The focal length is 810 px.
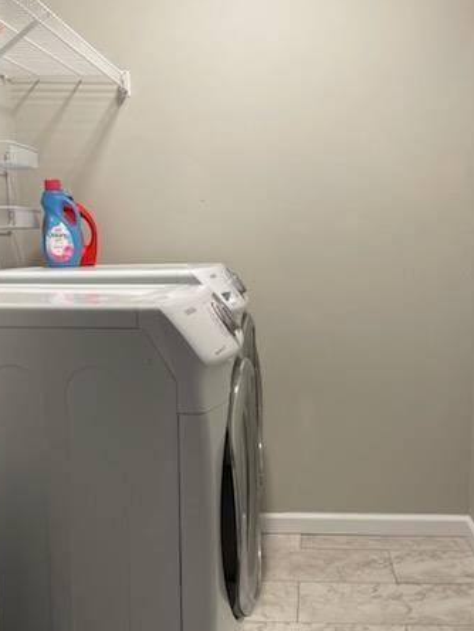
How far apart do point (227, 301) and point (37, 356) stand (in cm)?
71

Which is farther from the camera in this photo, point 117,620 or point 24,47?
point 24,47

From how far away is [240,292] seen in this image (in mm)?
2562

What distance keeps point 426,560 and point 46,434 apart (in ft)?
5.67

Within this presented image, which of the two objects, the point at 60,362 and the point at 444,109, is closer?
the point at 60,362

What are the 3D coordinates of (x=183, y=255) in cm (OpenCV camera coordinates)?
(-20, -21, 300)

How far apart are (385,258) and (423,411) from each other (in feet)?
1.92

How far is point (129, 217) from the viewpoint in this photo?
3.01 metres

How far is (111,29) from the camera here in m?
2.96

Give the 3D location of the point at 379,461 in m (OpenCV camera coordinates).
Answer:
(0.54, 0.55, 3.04)

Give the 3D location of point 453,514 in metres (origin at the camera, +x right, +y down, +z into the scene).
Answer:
(0.82, 0.76, 3.03)

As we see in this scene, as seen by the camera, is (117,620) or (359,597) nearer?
(117,620)

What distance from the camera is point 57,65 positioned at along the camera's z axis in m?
2.91

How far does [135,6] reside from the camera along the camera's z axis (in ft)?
9.67

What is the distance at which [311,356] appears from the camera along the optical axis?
3018mm

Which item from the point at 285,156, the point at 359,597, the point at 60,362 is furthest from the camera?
the point at 285,156

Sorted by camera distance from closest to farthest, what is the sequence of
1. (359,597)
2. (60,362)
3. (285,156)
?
(60,362) < (359,597) < (285,156)

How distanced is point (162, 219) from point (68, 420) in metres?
1.53

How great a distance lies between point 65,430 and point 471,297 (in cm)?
184

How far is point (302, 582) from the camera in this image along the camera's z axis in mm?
2628

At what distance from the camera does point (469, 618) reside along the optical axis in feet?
7.69

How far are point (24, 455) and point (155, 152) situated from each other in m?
1.65

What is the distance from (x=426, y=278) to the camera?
9.71 ft
